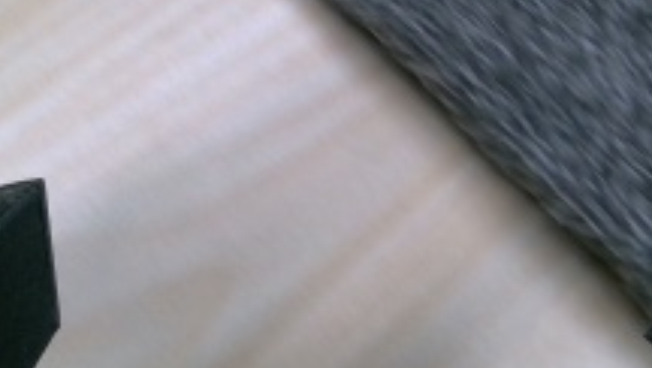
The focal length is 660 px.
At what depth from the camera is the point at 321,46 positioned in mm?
161

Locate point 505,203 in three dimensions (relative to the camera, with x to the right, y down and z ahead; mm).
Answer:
(41, 4, 152)

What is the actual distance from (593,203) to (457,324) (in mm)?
41

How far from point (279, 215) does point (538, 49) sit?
0.243 ft

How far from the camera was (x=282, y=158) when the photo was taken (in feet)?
0.49

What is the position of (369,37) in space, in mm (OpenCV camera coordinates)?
(11, -36, 163)

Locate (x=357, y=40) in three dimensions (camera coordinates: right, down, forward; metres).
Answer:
(0.008, -0.036, 0.163)

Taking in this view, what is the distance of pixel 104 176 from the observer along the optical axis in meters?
0.14

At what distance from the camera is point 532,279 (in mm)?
146

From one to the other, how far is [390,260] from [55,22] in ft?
0.32

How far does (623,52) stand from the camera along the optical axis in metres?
0.16

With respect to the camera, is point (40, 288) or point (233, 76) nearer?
point (40, 288)

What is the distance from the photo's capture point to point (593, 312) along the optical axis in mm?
145

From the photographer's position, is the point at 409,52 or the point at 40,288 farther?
the point at 409,52

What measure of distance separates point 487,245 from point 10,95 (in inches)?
4.53

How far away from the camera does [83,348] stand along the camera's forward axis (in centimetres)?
13.3

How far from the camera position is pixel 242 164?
0.489ft

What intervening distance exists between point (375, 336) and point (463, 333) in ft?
0.06

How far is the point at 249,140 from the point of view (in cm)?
15.1

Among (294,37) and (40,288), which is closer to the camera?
(40,288)
